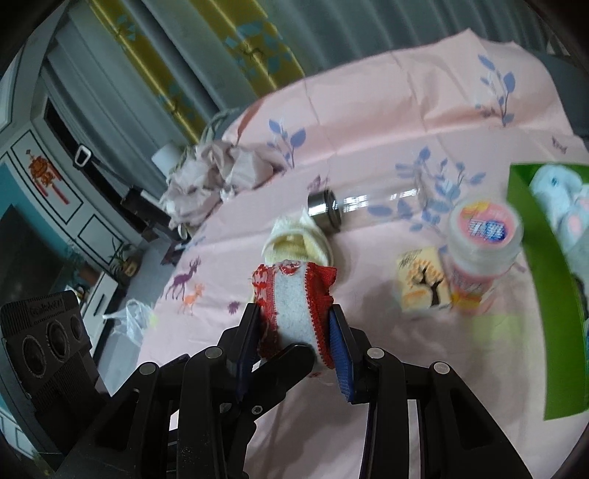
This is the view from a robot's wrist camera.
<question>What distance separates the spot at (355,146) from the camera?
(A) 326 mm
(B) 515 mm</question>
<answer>B</answer>
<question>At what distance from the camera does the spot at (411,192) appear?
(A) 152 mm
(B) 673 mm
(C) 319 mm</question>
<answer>C</answer>
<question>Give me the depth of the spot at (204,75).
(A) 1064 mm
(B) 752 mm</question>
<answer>B</answer>
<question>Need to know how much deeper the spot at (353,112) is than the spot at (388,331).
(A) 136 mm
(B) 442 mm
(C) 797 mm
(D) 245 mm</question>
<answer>D</answer>
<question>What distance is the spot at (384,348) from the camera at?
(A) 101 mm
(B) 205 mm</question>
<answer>B</answer>
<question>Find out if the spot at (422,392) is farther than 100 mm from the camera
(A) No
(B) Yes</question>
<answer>A</answer>
